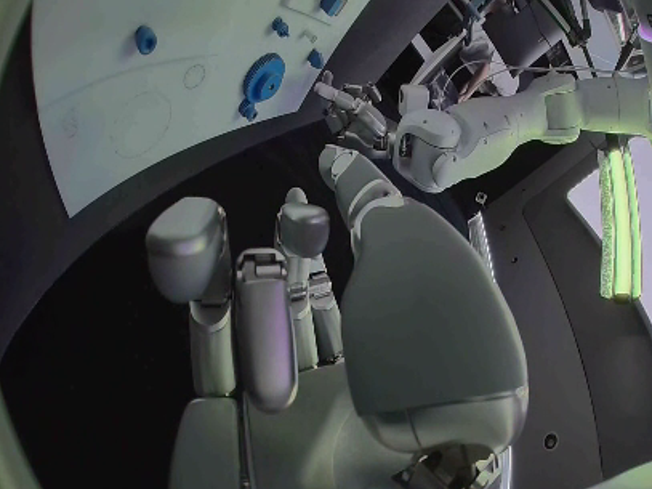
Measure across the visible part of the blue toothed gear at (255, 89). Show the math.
Physical span ≈ 7.7 cm
Opposite edges: (239, 110), (281, 57)
Span in pixels = √((281 - 239)² + (110 - 57)²) = 68 px
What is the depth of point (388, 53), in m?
0.54
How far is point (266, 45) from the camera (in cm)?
20.0
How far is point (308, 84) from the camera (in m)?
0.35
